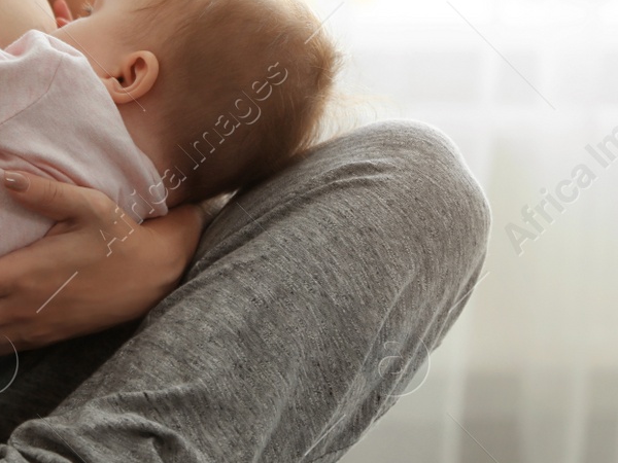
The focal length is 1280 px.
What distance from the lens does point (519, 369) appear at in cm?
214

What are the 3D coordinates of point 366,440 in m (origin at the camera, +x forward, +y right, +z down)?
(2.08, 0.09, 0.33)

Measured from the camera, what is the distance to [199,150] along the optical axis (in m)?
1.01

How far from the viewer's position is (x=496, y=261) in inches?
82.8

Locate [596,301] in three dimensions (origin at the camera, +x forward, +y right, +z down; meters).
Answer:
(2.14, 0.46, 0.11)

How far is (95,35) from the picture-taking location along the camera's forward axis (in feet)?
3.28

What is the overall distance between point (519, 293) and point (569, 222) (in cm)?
14

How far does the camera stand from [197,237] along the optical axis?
3.28ft

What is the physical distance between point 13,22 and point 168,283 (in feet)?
0.90

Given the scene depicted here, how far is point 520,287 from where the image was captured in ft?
6.92

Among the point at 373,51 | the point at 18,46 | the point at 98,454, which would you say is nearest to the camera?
the point at 98,454

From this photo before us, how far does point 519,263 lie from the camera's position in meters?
2.10

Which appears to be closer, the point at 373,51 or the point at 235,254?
the point at 235,254

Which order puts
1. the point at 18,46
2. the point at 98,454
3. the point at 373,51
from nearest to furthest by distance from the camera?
1. the point at 98,454
2. the point at 18,46
3. the point at 373,51

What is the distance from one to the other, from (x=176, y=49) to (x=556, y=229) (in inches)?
48.8

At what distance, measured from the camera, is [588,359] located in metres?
2.12

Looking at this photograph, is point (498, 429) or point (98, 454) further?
point (498, 429)

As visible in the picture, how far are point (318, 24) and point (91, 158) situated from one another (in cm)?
23

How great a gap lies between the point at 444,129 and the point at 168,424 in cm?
133

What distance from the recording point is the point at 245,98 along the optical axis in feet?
3.26

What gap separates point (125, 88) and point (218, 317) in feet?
0.77

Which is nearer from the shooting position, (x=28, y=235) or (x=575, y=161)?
(x=28, y=235)

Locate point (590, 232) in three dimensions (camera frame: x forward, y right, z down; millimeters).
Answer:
(2114, 451, -1)
